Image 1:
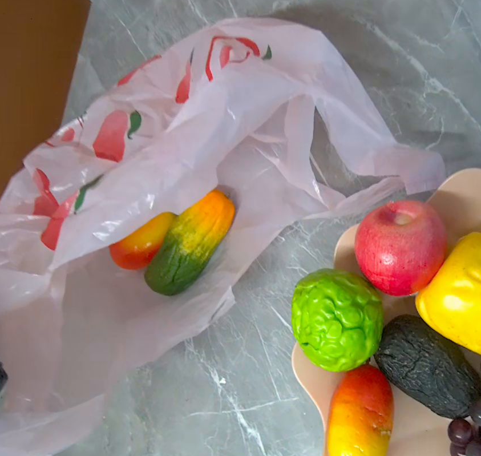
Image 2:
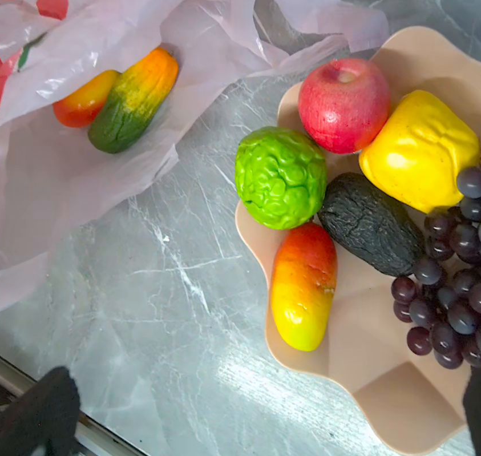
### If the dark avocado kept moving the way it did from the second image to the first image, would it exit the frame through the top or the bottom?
The bottom.

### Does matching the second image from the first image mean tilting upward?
No.

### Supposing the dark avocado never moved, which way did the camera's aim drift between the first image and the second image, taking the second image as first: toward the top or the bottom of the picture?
The top.

